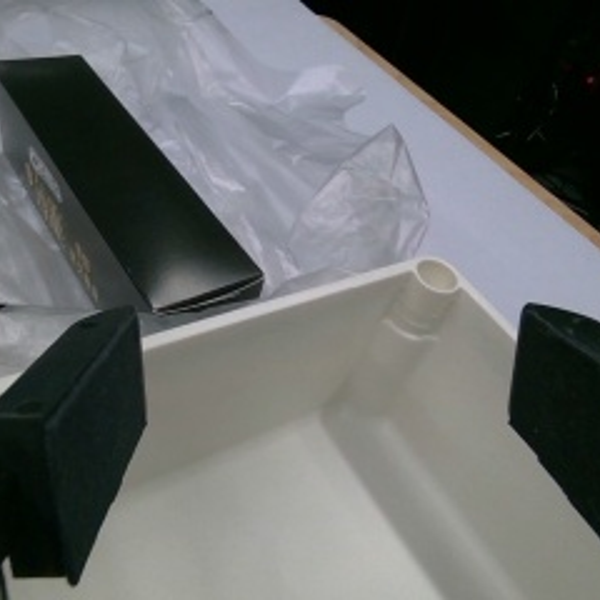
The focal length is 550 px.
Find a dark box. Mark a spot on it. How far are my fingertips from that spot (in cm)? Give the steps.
Where the fingertips would meet: pixel (324, 331), depth ≈ 11.2 cm
Dark box: pixel (158, 261), depth ≈ 20.6 cm
Ahead = object depth - fingertip depth = 20.6 - 11.2 = 9.4 cm
Right of the fingertips ≈ -5.5 cm
Down from the fingertips ≈ -2.1 cm
Distance = sqrt(ahead^2 + right^2 + down^2) = sqrt(9.4^2 + (-5.5)^2 + (-2.1)^2) = 11.1 cm
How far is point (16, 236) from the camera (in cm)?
26.1
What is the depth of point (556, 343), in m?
0.09
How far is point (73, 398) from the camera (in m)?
0.07
